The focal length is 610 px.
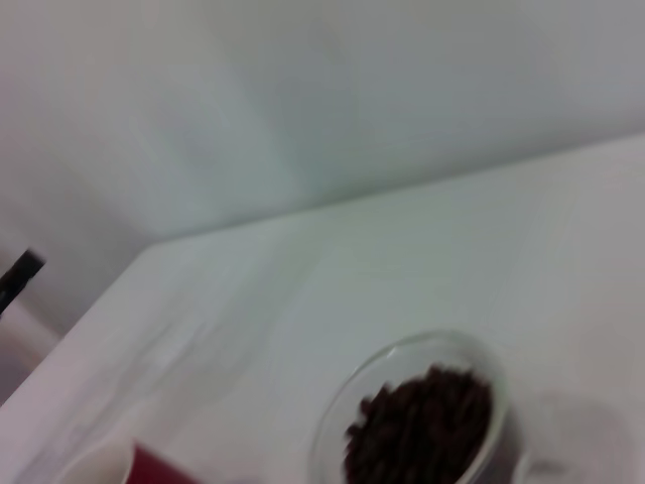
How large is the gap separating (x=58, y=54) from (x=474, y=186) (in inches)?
18.39

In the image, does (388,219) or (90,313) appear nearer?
(388,219)

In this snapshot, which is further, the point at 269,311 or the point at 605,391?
the point at 269,311

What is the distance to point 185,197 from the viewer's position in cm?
75.0

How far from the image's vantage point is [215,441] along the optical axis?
0.425m

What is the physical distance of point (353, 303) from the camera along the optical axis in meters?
0.445

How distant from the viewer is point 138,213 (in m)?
0.838

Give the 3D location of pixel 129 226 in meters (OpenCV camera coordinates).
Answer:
(-0.287, -0.025, 0.881)

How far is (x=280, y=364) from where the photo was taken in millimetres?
444

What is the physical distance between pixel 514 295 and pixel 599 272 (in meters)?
0.047

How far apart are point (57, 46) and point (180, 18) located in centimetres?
19.0

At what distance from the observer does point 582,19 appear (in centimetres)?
37.9

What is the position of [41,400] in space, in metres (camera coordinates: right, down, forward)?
(-0.323, 0.177, 0.692)

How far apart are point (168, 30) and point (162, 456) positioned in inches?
14.27

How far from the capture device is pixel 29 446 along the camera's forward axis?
621 millimetres

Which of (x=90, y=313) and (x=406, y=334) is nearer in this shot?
(x=406, y=334)

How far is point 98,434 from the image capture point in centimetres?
54.4
